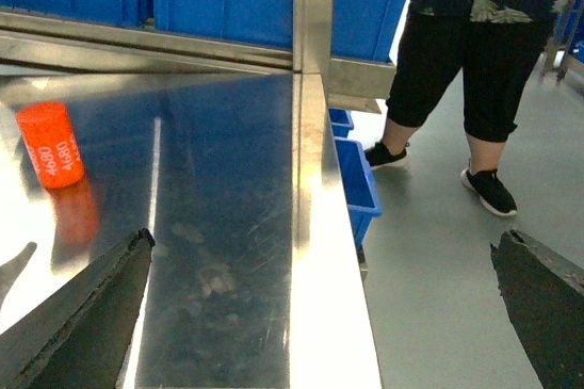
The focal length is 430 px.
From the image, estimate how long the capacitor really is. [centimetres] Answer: 9.5 cm
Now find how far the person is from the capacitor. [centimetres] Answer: 132.4 cm
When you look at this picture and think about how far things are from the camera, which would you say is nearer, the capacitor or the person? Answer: the capacitor
